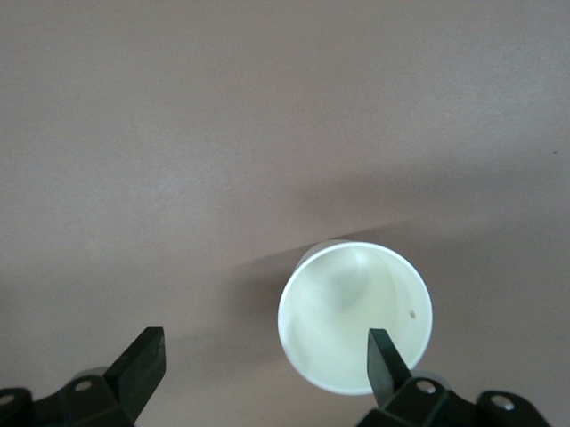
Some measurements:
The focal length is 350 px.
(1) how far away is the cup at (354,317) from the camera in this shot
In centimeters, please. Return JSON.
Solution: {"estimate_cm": 24.5}
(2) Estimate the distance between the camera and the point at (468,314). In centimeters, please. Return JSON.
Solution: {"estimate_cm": 25.3}
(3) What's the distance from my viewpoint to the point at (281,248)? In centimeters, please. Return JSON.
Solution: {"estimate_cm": 25.2}
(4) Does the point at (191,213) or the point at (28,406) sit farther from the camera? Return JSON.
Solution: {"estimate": "point at (191,213)"}
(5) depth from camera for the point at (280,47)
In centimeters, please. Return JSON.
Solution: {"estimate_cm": 24.0}
